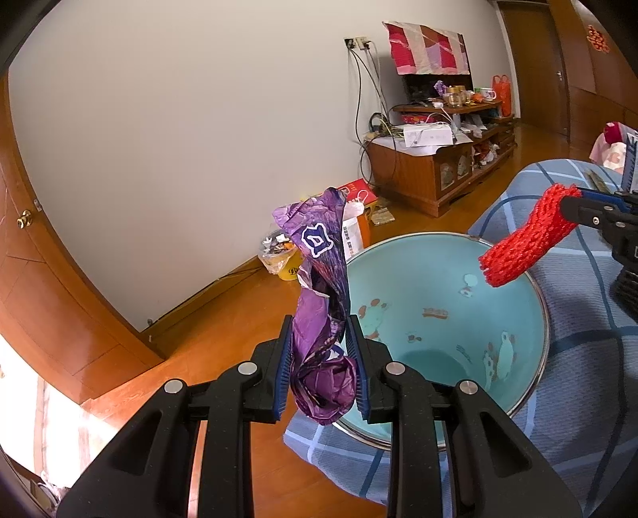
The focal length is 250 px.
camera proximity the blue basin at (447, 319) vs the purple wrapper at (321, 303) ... The purple wrapper.
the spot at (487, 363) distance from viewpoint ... 9.6 inches.
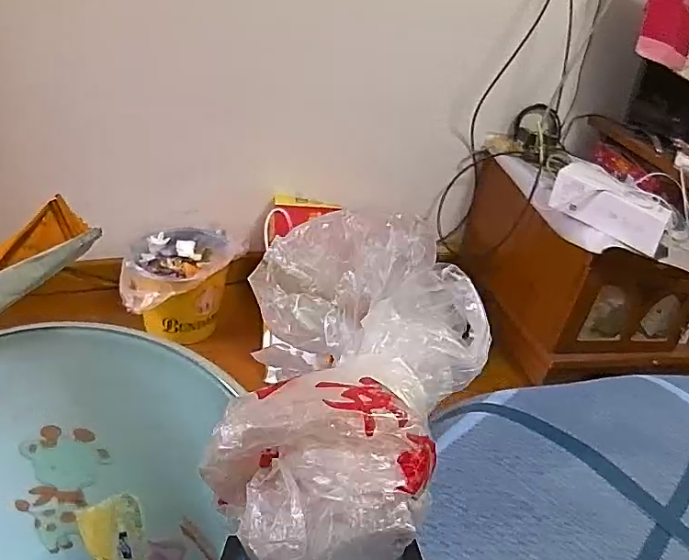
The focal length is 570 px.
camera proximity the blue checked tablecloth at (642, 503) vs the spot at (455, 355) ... The spot at (455, 355).
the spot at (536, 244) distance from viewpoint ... 48.7 inches.
